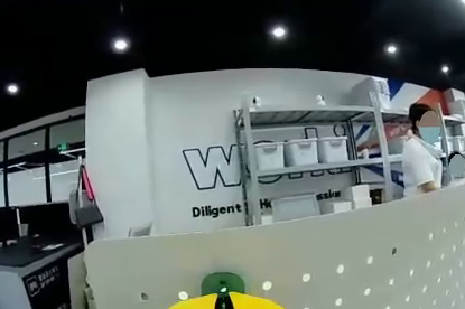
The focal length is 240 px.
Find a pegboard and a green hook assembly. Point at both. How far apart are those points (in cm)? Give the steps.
Pegboard: at (392, 279), depth ~ 13.7 cm
Green hook assembly: at (221, 283), depth ~ 12.4 cm
Offset in the image plane ~ 13.6 cm
Depth offset = 13.7 - 12.4 = 1.3 cm
Distance = sqrt(offset in the image plane**2 + depth offset**2) = sqrt(13.6**2 + 1.3**2) = 13.7 cm
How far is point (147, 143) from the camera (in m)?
2.347
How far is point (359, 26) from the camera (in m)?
2.167
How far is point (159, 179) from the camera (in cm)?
255.8
